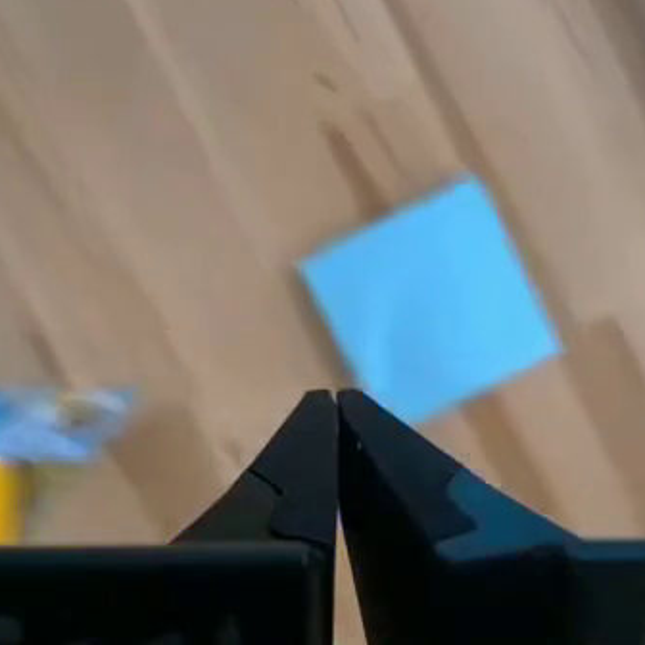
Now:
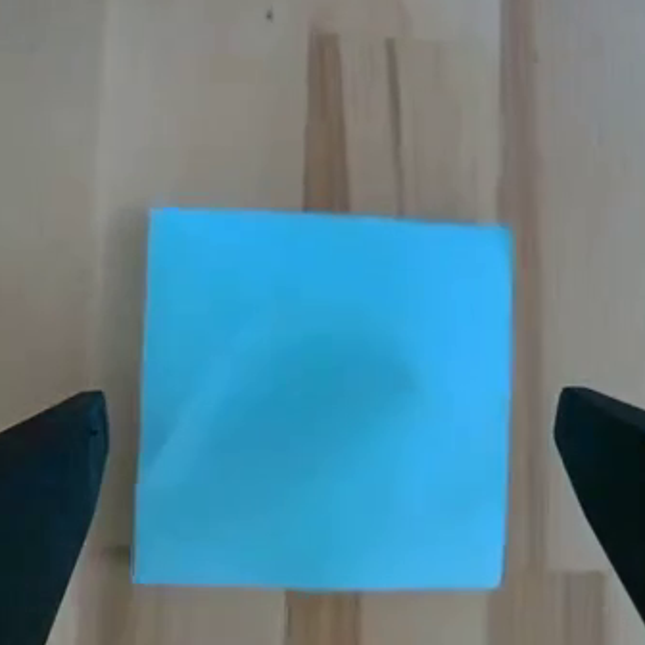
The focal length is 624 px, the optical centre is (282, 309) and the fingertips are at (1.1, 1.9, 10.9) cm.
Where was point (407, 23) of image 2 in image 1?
[368, 93]
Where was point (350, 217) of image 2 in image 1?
[394, 214]
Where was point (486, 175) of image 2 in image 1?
[448, 149]
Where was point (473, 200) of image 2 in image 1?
[444, 162]
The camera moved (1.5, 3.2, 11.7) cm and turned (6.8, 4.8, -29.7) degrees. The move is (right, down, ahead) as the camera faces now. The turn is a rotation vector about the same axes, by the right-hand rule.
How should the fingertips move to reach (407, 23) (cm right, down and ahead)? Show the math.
Same point in image 1: (368, 93)
Lens distortion: small
Without the rotation = (368, 93) rotated by (-6.8, -4.8, 29.7) degrees = (389, 227)
Parallax in y = 227 - 23 = 204 px
Pixels from centre = 227 - 309 = -82 px
Depth = (focal length × move down - pixels from centre × move ahead) / parallax = (624 × 3.2 - (-82) × 11.7) / 204 = (1996.8 - (-959.4)) / 204 = 2956.2 / 204 = 14.5 cm
Right of the camera = (x - centre x) × depth / focal length = (407 - 282) × 14.5 / 624 = 2.9 cm
Down from the camera = (y - centre y) × depth / focal length = (23 - 309) × 14.5 / 624 = -6.6 cm
From the fingertips = (right, down, depth) - fingertips = (2.9, -6.6, 14.5) - (1.1, 1.9, 10.9) = (1.8, -8.5, 3.6) cm
Would closing now pinch that exact spot? no
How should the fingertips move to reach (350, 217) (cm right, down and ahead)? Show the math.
Same point in image 1: (394, 214)
Lens distortion: small
Without the rotation = (394, 214) rotated by (-6.8, -4.8, 29.7) degrees = (355, 340)
Parallax in y = 340 - 217 = 123 px
Pixels from centre = 340 - 309 = 31 px
Depth = (focal length × move down - pixels from centre × move ahead) / parallax = (624 × 3.2 - 31 × 11.7) / 123 = (1996.8 - 362.7) / 123 = 1634.1 / 123 = 13.3 cm
Right of the camera = (x - centre x) × depth / focal length = (350 - 282) × 13.3 / 624 = 1.4 cm
Down from the camera = (y - centre y) × depth / focal length = (217 - 309) × 13.3 / 624 = -2.0 cm
From the fingertips = (right, down, depth) - fingertips = (1.4, -2.0, 13.3) - (1.1, 1.9, 10.9) = (0.3, -3.9, 2.4) cm
Would closing now pinch that exact spot? no
